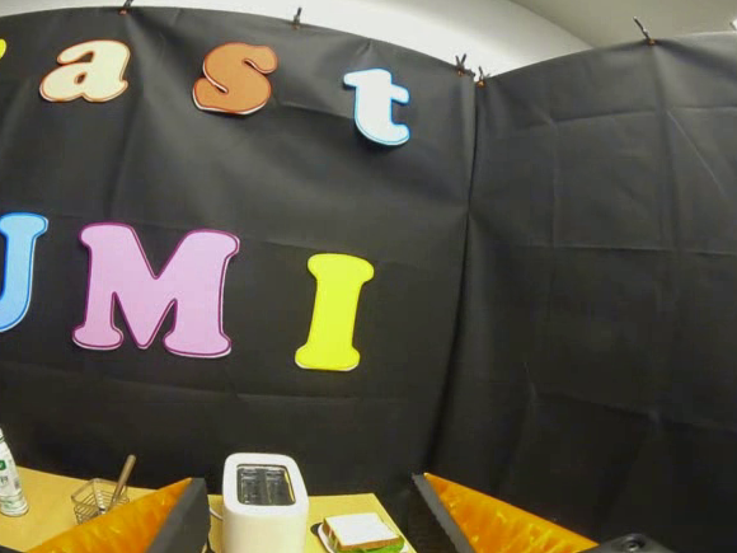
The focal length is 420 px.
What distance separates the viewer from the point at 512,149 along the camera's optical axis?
3.799 feet

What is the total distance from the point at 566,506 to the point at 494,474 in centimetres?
22.7

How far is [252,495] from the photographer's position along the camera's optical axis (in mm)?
496

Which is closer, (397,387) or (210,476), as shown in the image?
(210,476)

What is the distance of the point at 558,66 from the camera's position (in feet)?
3.56

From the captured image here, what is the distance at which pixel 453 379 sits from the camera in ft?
3.65

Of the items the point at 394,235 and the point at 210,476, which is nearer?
the point at 210,476

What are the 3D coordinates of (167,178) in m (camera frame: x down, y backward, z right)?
(-0.274, -0.867, -0.472)

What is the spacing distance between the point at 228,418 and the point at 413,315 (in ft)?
1.87

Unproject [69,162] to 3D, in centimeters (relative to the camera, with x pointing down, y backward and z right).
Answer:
(-33.6, -76.3, -71.1)

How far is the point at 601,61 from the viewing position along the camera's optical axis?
0.96 m

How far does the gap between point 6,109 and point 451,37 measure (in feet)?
5.20

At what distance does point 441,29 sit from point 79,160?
1.46 m

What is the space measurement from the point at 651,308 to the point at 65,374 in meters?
1.35

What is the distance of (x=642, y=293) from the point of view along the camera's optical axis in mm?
782

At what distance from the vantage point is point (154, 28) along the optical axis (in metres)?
0.88

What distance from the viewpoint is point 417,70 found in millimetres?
1226

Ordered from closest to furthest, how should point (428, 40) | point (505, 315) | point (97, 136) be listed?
1. point (97, 136)
2. point (505, 315)
3. point (428, 40)

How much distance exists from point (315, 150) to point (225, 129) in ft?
0.81

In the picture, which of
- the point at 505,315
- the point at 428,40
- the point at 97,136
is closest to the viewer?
the point at 97,136

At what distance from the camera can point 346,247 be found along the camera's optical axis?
1040 millimetres

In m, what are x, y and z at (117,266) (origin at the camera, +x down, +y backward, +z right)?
(-0.034, -0.803, -0.566)

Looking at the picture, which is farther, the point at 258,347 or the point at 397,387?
the point at 397,387
